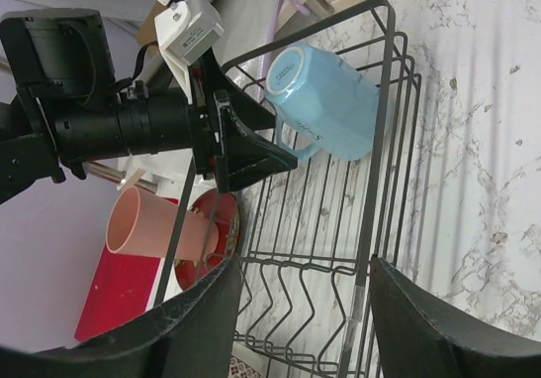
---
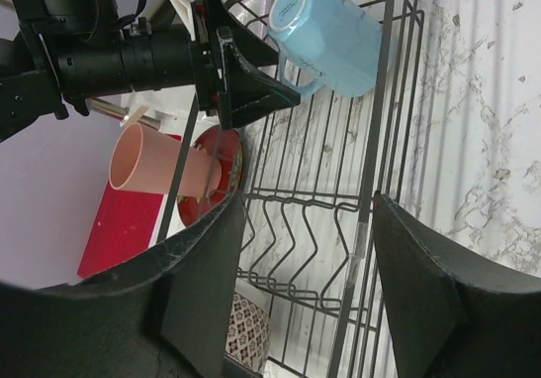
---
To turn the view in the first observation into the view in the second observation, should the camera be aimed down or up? down
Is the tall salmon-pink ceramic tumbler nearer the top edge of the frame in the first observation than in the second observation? no
